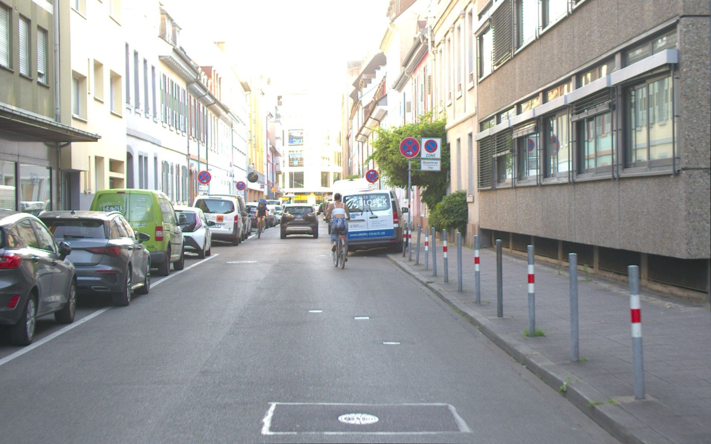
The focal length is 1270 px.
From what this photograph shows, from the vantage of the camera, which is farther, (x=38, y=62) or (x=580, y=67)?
(x=38, y=62)

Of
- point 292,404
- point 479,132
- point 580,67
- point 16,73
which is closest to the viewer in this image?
point 292,404

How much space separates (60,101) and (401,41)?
48774 mm

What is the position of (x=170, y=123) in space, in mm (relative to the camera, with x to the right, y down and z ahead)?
(-7894, -4023, 54826)

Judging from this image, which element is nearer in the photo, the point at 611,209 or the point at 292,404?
the point at 292,404

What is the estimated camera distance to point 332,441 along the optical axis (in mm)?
8366

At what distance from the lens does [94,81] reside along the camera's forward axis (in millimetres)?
35801

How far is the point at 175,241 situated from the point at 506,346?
13458 mm

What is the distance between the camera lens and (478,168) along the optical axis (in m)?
40.1

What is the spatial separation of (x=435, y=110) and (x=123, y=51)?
58.7 feet

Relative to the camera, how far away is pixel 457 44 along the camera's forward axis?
1831 inches

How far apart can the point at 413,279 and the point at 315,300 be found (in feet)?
19.4

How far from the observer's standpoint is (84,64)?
33649mm

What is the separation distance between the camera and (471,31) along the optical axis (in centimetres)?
4260

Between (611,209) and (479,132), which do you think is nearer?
(611,209)

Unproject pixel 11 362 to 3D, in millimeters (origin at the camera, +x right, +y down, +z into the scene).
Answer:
(-3428, 1447, 12735)

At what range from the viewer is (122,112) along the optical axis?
135 feet

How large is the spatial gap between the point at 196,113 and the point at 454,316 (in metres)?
49.7

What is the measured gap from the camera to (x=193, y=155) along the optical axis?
63.8 m

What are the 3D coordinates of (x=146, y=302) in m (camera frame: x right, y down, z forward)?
(-3.26, 1.33, 19.98)

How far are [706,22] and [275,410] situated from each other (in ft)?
29.5

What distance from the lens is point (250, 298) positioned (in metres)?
20.6

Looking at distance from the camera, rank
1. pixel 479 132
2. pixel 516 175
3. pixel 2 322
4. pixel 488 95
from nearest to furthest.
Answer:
1. pixel 2 322
2. pixel 516 175
3. pixel 488 95
4. pixel 479 132
